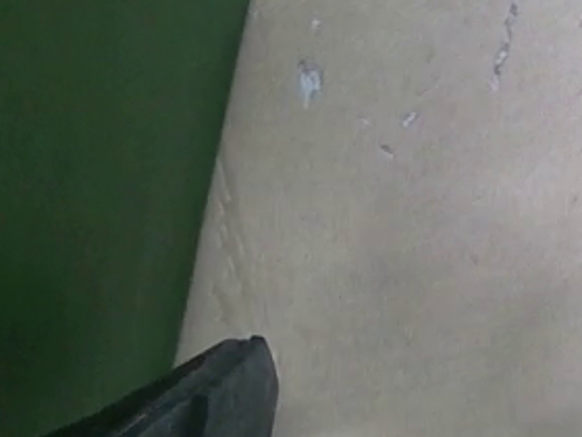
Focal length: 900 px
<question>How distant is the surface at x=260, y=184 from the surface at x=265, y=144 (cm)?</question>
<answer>Approximately 0.8 cm.</answer>
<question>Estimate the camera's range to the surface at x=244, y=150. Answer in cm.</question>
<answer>Approximately 19.9 cm.</answer>
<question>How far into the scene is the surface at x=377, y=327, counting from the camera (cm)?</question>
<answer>Approximately 19.3 cm.</answer>
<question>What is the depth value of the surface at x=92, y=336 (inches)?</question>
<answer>Approximately 6.8 in.</answer>
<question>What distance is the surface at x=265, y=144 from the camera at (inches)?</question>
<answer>Approximately 7.8 in.</answer>
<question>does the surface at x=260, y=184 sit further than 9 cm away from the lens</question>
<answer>Yes.</answer>
